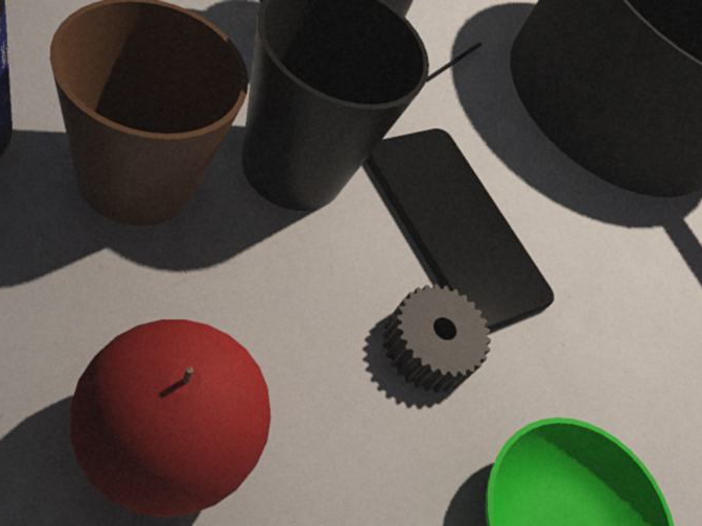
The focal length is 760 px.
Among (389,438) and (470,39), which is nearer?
(389,438)

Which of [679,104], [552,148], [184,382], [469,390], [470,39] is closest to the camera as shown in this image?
[184,382]

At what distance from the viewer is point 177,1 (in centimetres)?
50.8

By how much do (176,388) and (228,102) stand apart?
15.8 centimetres

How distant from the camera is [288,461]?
366mm

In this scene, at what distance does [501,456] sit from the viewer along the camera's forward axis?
372 mm

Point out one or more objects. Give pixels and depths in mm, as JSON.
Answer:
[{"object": "cup", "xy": [148, 92], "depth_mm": 413}, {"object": "gear", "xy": [429, 351], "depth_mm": 398}, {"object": "phone", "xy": [459, 226], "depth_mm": 471}]

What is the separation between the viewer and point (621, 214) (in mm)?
539

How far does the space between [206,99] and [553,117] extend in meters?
0.266

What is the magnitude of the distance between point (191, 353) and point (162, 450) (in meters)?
0.039

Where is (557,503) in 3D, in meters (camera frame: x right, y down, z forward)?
(0.109, 0.127, 0.396)

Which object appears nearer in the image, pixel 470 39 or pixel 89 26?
pixel 89 26

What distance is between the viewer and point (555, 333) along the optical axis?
1.514 feet

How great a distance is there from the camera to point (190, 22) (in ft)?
1.248

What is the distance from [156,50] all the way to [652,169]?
1.140 feet

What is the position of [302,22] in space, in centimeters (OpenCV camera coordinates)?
(-2.6, -13.1, 41.4)

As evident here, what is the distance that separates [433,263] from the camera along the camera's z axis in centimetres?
45.1

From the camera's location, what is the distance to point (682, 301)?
0.513 m
